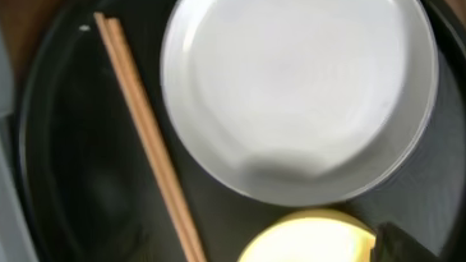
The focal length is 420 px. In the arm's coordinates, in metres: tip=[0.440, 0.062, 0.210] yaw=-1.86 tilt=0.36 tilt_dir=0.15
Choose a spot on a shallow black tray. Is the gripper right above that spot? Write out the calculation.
Shallow black tray: pixel (87, 179)
Spot straight below the gripper: (307, 107)
Offset right in the picture ~ -0.180 m
Offset up in the picture ~ -0.066 m
Picture right, in the arm's axes = (cos(yaw), sin(yaw)) = (cos(-1.86), sin(-1.86)) = (-0.285, -0.958)
Picture up, in the arm's axes = (-sin(yaw), cos(yaw)) = (0.958, -0.285)
Move = offset right * picture right + offset up * picture up = -0.180 * (-0.285, -0.958) + (-0.066) * (0.958, -0.285) = (-0.012, 0.191) m
Goal = tip + move = (0.440, 0.062) + (-0.012, 0.191) = (0.428, 0.253) m
Distance to move = sqrt((-0.012)**2 + 0.191**2) = 0.191 m
Lined up (within 0.02 m)? 0.191 >= 0.02, so no
